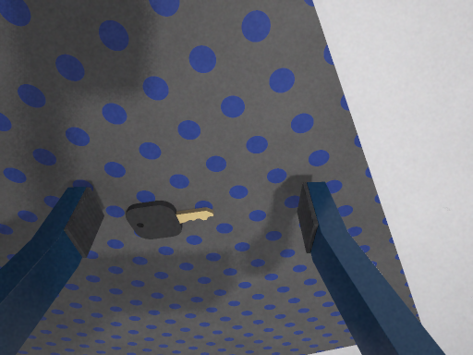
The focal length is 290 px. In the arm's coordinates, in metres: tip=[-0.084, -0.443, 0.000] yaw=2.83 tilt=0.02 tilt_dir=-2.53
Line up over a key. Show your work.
Key: at (162, 218)
Where the gripper would land: (200, 185)
Gap right in the image ≈ -0.023 m
Gap up in the image ≈ -0.020 m
Image right, in the arm's axes = (cos(yaw), sin(yaw)) = (cos(2.83), sin(2.83)) = (-0.952, 0.307)
Image up, in the arm's axes = (-sin(yaw), cos(yaw)) = (-0.307, -0.952)
Move = gap right × image right + gap up × image up = -0.023 × (-0.952, 0.307) + (-0.020) × (-0.307, -0.952) = (0.028, 0.012) m
Goal = tip + move = (-0.084, -0.443) + (0.028, 0.012) = (-0.056, -0.431) m
Length of the move = √(0.028² + 0.012²) = 0.030 m
Lined up before the move (within 0.02 m)? 0.030 ≥ 0.02, so no
